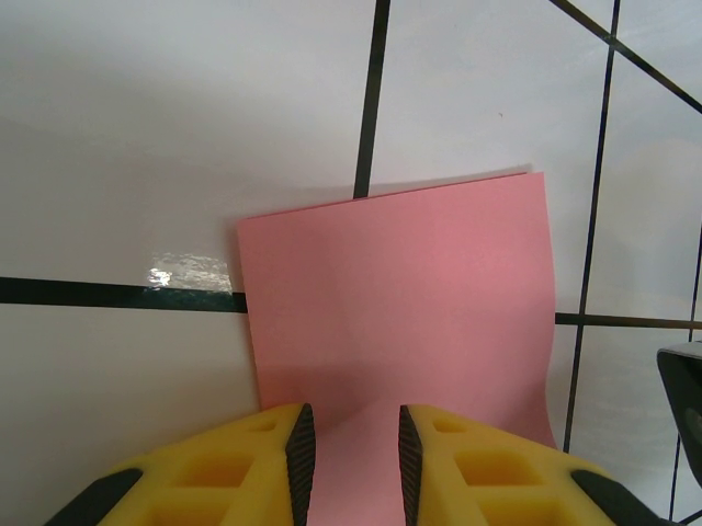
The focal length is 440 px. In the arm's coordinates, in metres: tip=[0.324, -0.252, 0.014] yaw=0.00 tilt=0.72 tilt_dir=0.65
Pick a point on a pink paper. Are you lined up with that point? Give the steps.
Pink paper: pixel (393, 300)
Spot straight below the gripper: (337, 412)
Offset right in the image ≈ 0.016 m
Offset up in the image ≈ 0.025 m
Image right, in the arm's axes = (cos(yaw), sin(yaw)) = (cos(0.00), sin(0.00)) = (1.000, 0.000)
Image up, in the arm's axes = (-sin(yaw), cos(yaw)) = (0.000, 1.000)
Move = offset right × image right + offset up × image up = 0.016 × (1.000, 0.000) + 0.025 × (0.000, 1.000) = (0.016, 0.025) m
Goal = tip + move = (0.324, -0.252) + (0.016, 0.025) = (0.340, -0.227) m
Length of the move = √(0.016² + 0.025²) = 0.030 m
Lined up (within 0.02 m)? 0.030 ≥ 0.02, so no
